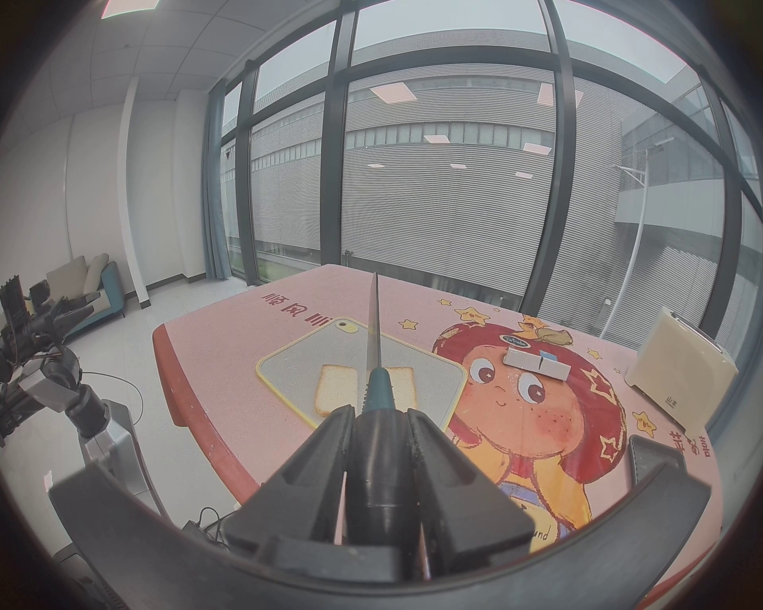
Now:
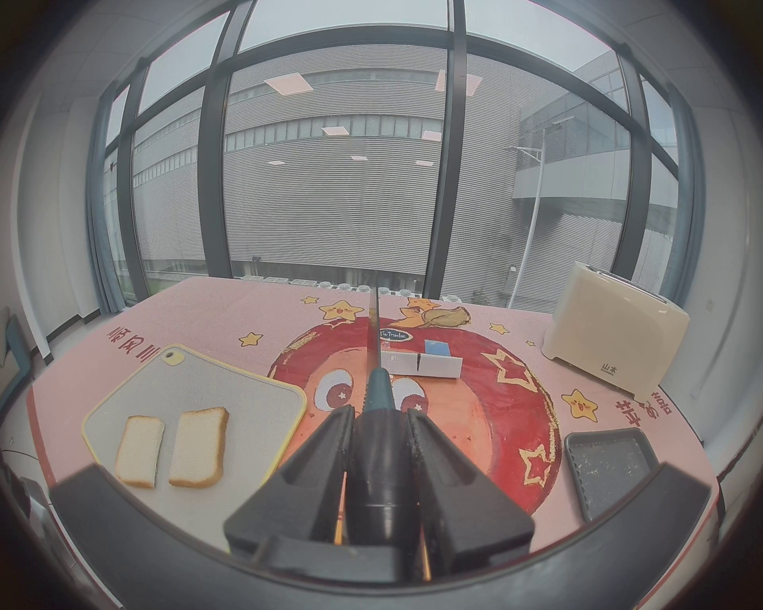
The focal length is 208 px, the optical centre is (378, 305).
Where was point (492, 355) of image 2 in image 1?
[588, 372]
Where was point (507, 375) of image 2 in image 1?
[597, 388]
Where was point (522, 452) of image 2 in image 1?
[601, 437]
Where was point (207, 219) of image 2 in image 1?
[325, 213]
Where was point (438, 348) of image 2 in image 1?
[550, 357]
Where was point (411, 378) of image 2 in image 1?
[532, 373]
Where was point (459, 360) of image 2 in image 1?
[568, 367]
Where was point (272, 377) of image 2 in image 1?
[437, 354]
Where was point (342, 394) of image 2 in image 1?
[489, 375]
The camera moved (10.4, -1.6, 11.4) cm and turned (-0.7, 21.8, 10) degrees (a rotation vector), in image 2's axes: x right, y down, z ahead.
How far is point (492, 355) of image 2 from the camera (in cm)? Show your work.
Match in image 1: (588, 372)
Lens distortion: too large to triangulate
Estimated depth ≈ 29.0 cm
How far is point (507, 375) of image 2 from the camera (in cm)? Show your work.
Match in image 1: (597, 388)
Lens distortion: too large to triangulate
Estimated depth ≈ 24.8 cm
